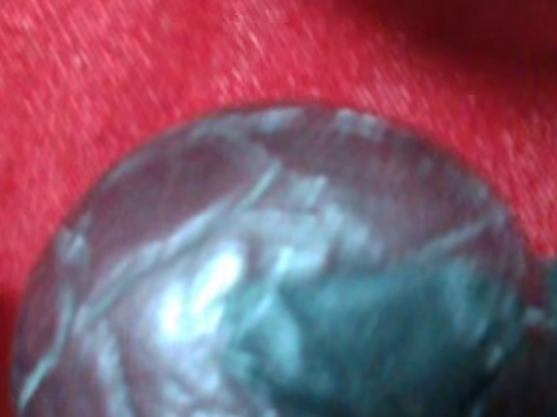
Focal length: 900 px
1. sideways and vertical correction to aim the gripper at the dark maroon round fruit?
2 mm right / 24 mm up
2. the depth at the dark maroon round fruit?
about 88 mm
